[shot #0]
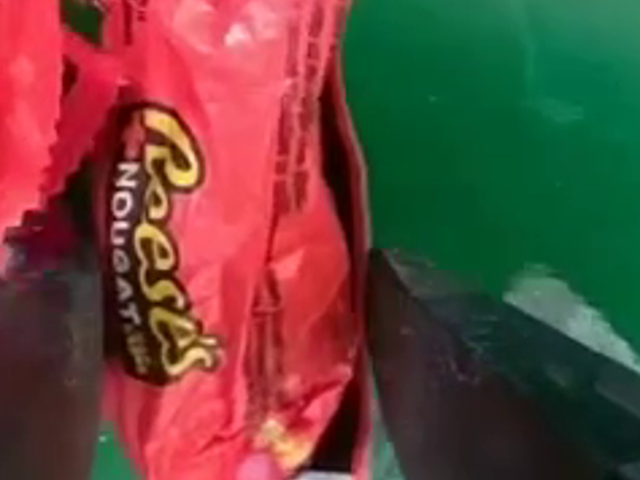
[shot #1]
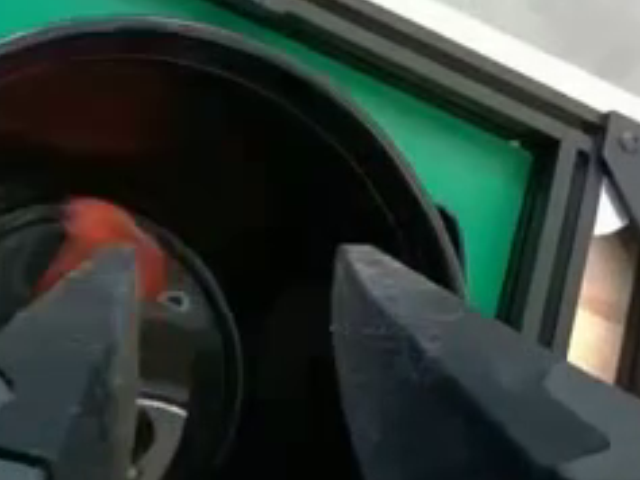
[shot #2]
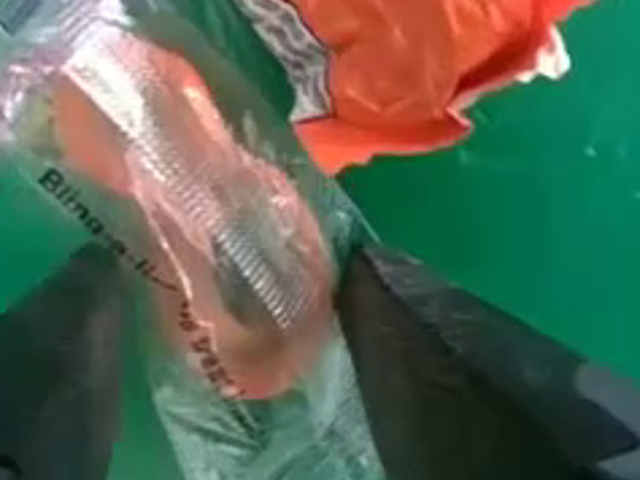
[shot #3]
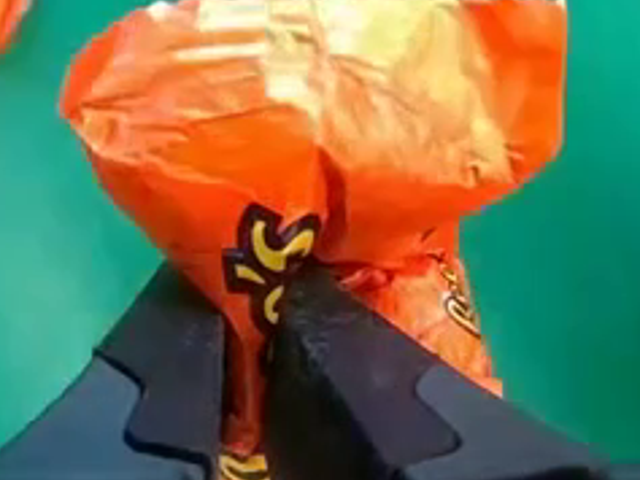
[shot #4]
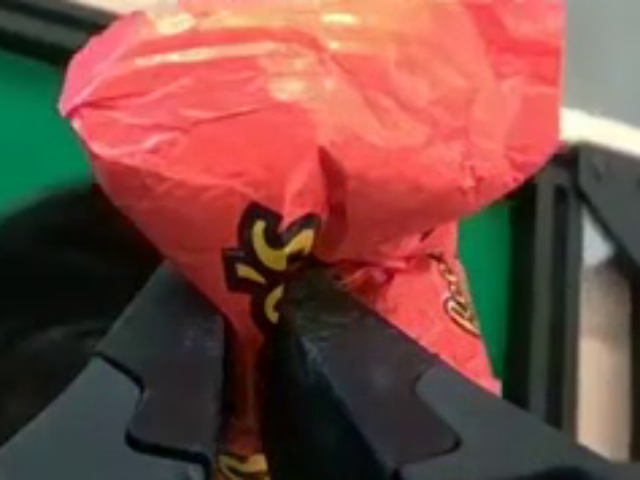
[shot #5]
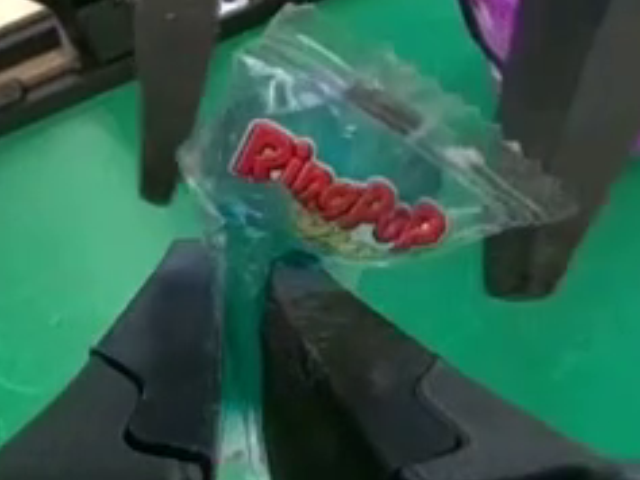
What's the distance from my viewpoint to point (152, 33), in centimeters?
9.5 cm
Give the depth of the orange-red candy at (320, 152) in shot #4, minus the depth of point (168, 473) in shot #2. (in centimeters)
-2.2 cm
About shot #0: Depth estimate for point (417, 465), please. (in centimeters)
9.6 cm
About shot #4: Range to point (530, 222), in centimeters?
35.6 cm
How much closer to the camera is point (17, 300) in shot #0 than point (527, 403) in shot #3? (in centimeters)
20.9 cm
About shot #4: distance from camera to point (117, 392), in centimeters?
6.9 cm
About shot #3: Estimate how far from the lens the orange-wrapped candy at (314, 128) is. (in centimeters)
8.9 cm
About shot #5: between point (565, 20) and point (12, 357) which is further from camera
point (12, 357)
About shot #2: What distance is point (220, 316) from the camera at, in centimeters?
10.1 cm
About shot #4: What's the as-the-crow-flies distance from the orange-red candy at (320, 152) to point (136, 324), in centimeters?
2.6 cm
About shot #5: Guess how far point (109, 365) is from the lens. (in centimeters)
7.3 cm
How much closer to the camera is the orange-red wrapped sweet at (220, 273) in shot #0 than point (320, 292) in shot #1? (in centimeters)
14.4 cm
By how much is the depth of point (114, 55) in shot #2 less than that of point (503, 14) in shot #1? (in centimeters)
132.8 cm
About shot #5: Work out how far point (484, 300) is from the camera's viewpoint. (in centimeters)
43.4 cm
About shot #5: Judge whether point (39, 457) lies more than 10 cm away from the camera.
nope
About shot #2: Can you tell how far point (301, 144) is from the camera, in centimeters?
10.3 cm
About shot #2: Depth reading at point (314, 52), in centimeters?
9.2 cm
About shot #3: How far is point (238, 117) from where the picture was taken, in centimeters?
8.7 cm
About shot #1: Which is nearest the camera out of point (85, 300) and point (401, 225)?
point (85, 300)
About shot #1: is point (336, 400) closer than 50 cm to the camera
yep
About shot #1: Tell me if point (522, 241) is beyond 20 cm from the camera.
yep
